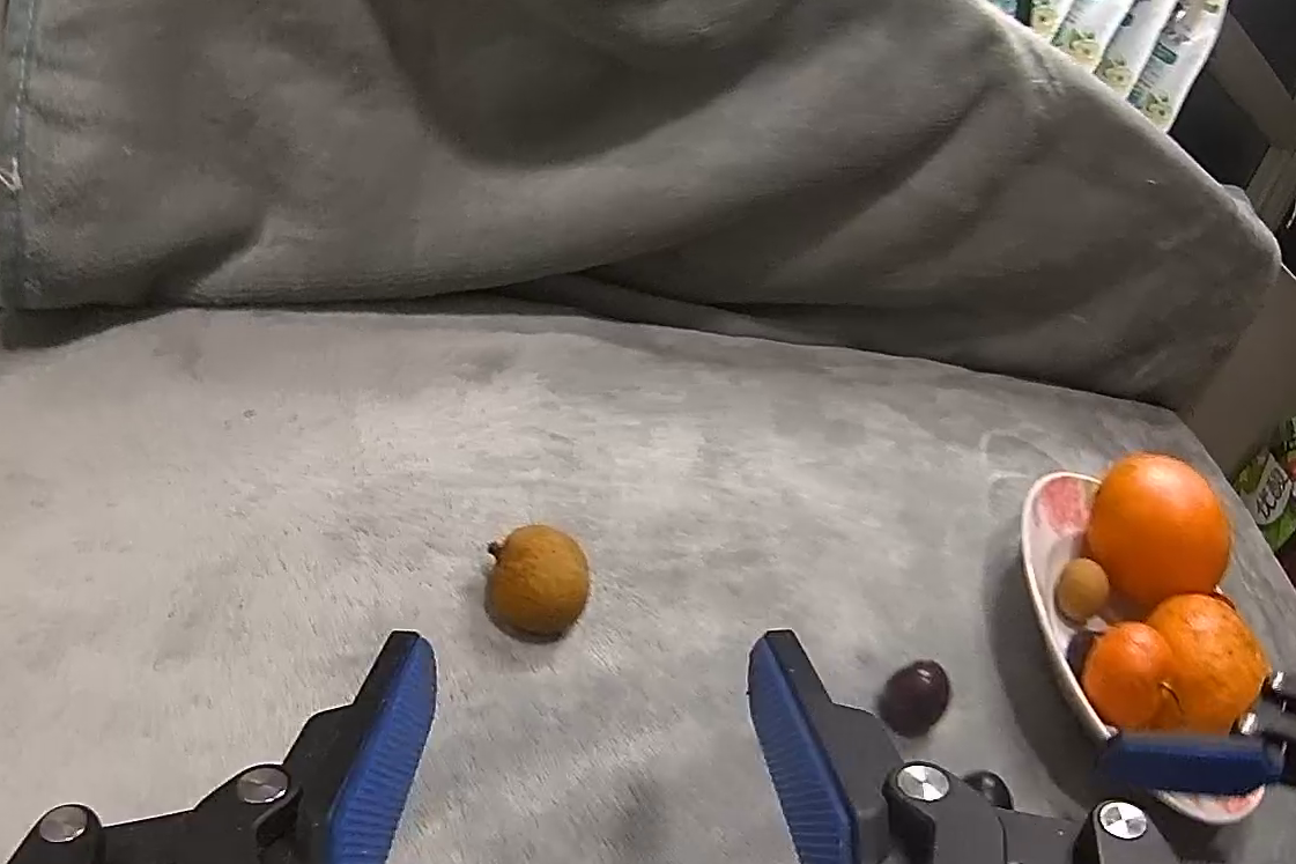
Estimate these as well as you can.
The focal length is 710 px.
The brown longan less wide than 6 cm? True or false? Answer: true
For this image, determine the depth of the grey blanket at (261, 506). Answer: 19.1 cm
